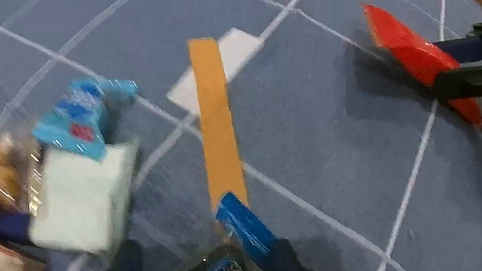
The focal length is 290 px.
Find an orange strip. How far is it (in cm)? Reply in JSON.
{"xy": [225, 171], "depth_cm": 14.1}
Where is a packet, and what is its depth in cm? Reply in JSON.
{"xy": [80, 119], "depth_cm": 13.0}
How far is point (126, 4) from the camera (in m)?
0.200
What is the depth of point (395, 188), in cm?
13.0
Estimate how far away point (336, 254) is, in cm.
12.2
